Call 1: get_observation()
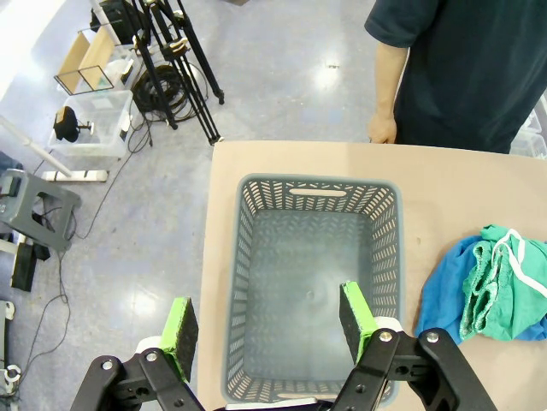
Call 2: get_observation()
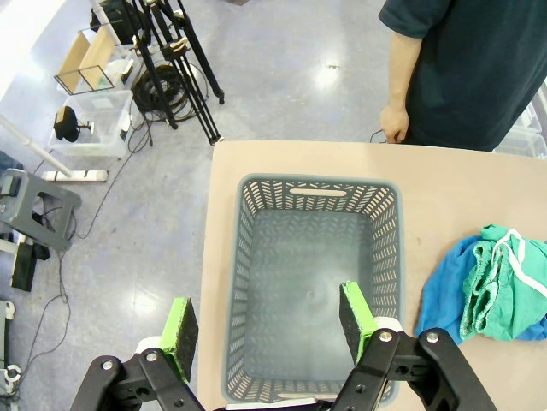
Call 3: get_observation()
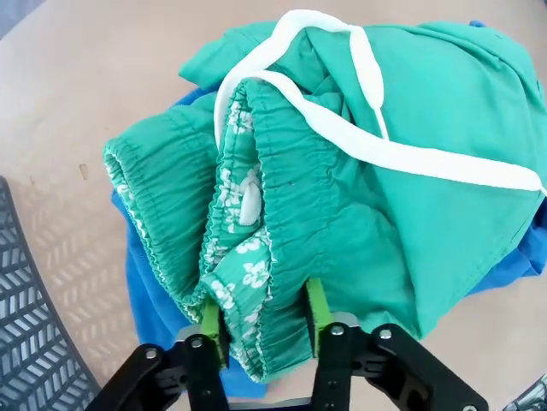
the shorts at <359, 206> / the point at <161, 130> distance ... 10 centimeters
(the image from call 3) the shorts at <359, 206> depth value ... 15 centimeters
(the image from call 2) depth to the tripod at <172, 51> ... 94 centimeters
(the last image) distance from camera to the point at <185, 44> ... 19 centimeters
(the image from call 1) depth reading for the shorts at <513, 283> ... 41 centimeters
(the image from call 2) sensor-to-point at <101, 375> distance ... 8 centimeters
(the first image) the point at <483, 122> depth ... 57 centimeters
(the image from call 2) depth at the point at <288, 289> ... 49 centimeters
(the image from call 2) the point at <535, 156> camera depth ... 143 centimeters
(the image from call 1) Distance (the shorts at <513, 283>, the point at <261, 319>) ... 44 centimeters
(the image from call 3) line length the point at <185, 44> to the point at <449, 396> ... 24 centimeters
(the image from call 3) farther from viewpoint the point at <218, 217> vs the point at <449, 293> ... the point at <449, 293>
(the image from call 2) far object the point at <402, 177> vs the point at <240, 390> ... the point at <402, 177>
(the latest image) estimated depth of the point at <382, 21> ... 19 centimeters
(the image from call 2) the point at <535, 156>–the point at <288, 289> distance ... 195 centimeters
